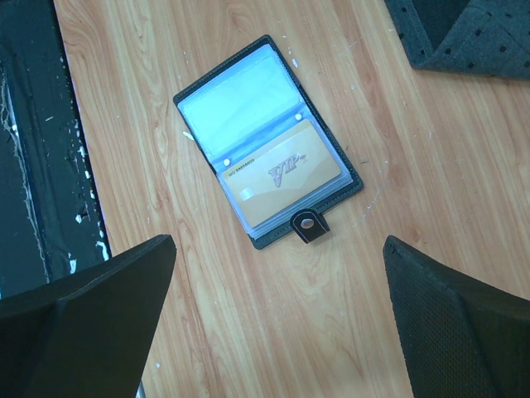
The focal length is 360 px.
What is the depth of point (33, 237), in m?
0.336
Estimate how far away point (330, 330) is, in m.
0.286
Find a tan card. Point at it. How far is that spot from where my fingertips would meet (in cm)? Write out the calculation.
Where the fingertips would meet: pixel (274, 244), depth ≈ 14.9 cm
Tan card: pixel (291, 166), depth ≈ 28.6 cm
Ahead = object depth - fingertip depth = 28.6 - 14.9 = 13.7 cm
Right of the fingertips ≈ 0.7 cm
Down from the fingertips ≈ -4.4 cm
Straight-line distance = √(ahead² + right² + down²) = √(13.7² + 0.7² + (-4.4)²) = 14.4 cm
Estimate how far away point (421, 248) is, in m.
0.279
